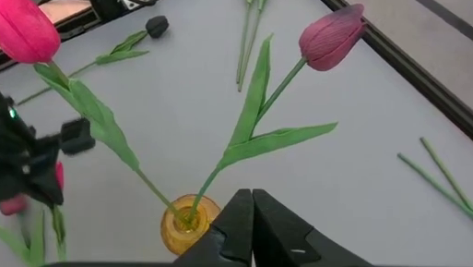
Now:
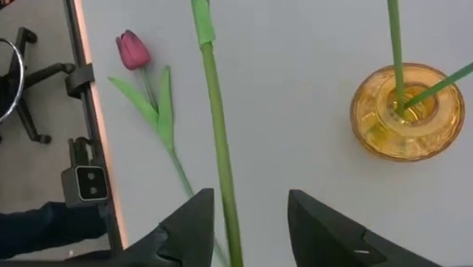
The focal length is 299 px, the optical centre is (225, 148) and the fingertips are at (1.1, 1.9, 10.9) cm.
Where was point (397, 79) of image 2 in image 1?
[173, 211]
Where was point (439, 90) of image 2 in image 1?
[196, 207]
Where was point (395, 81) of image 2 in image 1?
[172, 213]
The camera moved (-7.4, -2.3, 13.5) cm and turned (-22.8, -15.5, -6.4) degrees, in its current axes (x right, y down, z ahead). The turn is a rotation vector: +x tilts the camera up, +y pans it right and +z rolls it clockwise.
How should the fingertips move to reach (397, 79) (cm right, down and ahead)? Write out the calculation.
Same point in image 1: (173, 211)
Lens distortion: small
With the camera's turn undone = (173, 211) rotated by (22.8, 15.5, 6.4) degrees = (256, 88)
Parallax in x = 256 - 397 = -141 px
Pixels from centre = 256 - 225 = 31 px
Depth = (focal length * move right - pixels from centre * move ahead) / parallax = (299 * (-7.4) - 31 * 13.5) / (-141) = (-2212.6 - 418.5) / (-141) = -2631.1 / (-141) = 18.7 cm
Right of the camera = (x - centre x) * depth / focal length = (397 - 225) * 18.7 / 299 = 10.8 cm
Down from the camera = (y - centre y) * depth / focal length = (79 - 148) * 18.7 / 299 = -4.3 cm
Offset = (right, down, depth) - fingertips = (10.8, -4.3, 18.7) - (1.1, 1.9, 10.9) = (9.7, -6.2, 7.8) cm
If I closed now, would that point be between the fingertips? no
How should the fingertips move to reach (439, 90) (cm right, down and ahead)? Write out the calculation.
Same point in image 1: (196, 207)
Lens distortion: small
With the camera's turn undone = (196, 207) rotated by (22.8, 15.5, 6.4) degrees = (279, 87)
Parallax in x = 279 - 439 = -160 px
Pixels from centre = 279 - 225 = 54 px
Depth = (focal length * move right - pixels from centre * move ahead) / parallax = (299 * (-7.4) - 54 * 13.5) / (-160) = (-2212.6 - 729) / (-160) = -2941.6 / (-160) = 18.4 cm
Right of the camera = (x - centre x) * depth / focal length = (439 - 225) * 18.4 / 299 = 13.2 cm
Down from the camera = (y - centre y) * depth / focal length = (90 - 148) * 18.4 / 299 = -3.6 cm
Offset = (right, down, depth) - fingertips = (13.2, -3.6, 18.4) - (1.1, 1.9, 10.9) = (12.1, -5.5, 7.5) cm
If I closed now, would that point be between the fingertips? no
